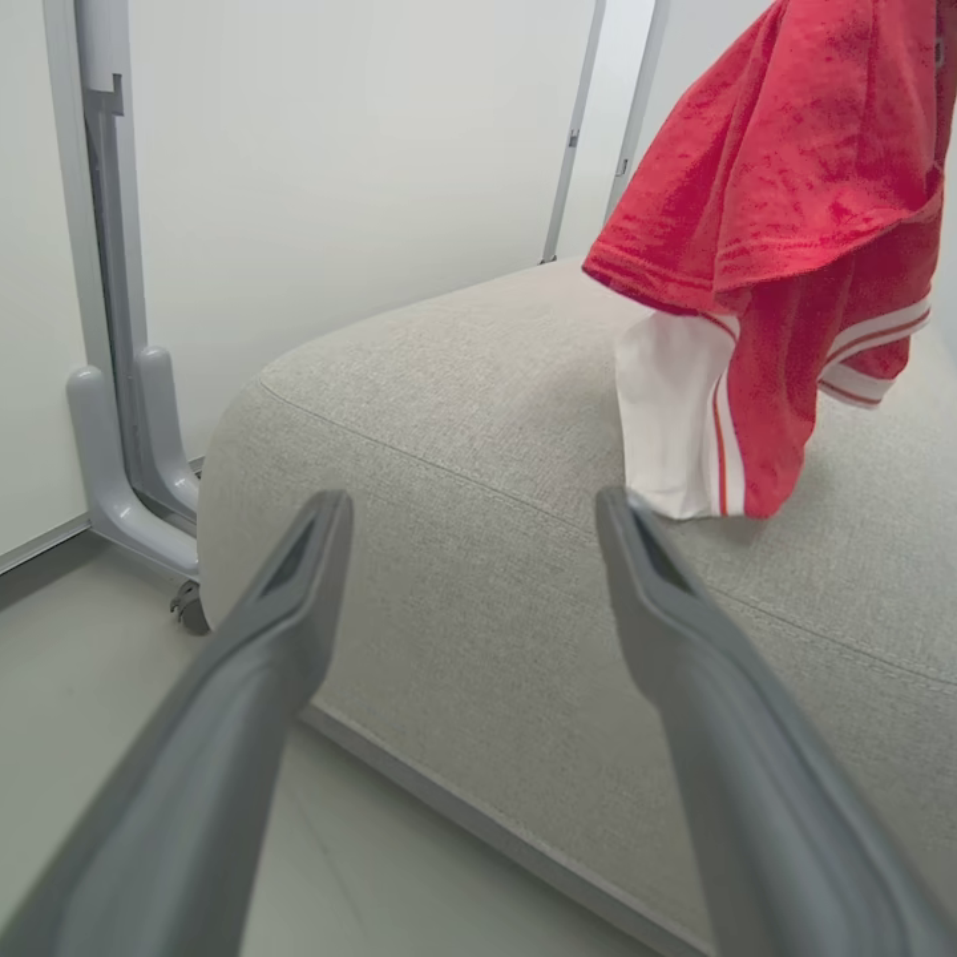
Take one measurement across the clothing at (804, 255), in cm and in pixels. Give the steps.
Real size ~ 15.5 cm
Edge pixels: (606, 225), (931, 275)
Apparent size = sqrt((931 - 606)**2 + (275 - 225)**2) = 329 px
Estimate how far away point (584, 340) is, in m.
0.530
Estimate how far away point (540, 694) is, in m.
0.370
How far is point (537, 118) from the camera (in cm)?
126.4
